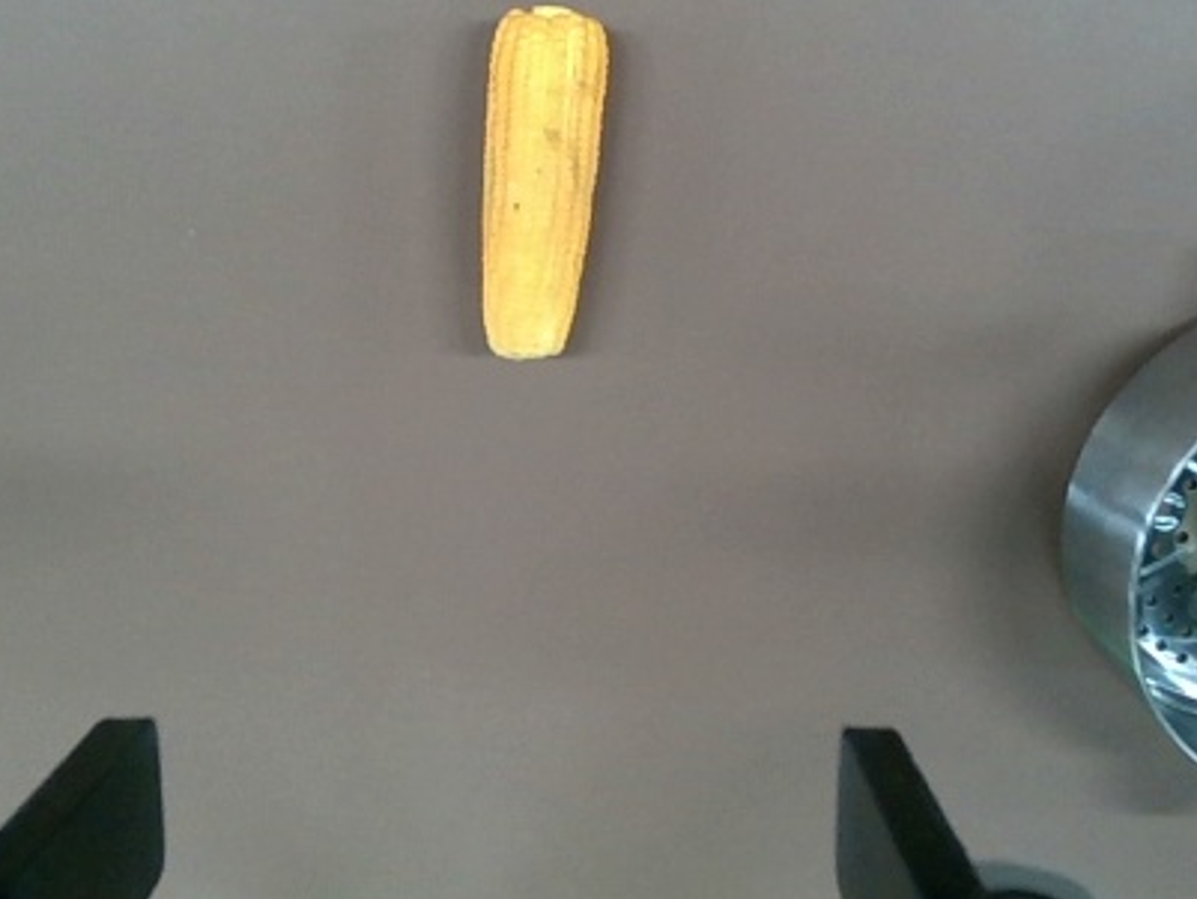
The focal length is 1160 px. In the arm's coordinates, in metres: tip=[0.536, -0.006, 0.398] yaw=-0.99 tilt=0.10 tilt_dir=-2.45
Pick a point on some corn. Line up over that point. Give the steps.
Corn: pixel (550, 52)
Where the gripper would land: (545, 297)
Gap right in the image ≈ 0.004 m
Gap up in the image ≈ 0.106 m
Image right, in the arm's axes = (cos(yaw), sin(yaw)) = (cos(-0.99), sin(-0.99)) = (0.549, -0.836)
Image up, in the arm's axes = (-sin(yaw), cos(yaw)) = (0.836, 0.549)
Move = gap right * image right + gap up * image up = 0.004 * (0.549, -0.836) + 0.106 * (0.836, 0.549) = (0.091, 0.055) m
Goal = tip + move = (0.536, -0.006) + (0.091, 0.055) = (0.627, 0.049) m
Distance to move = sqrt(0.091^2 + 0.055^2) = 0.106 m
Lined up already (within 0.02 m)? 0.106 >= 0.02, so no
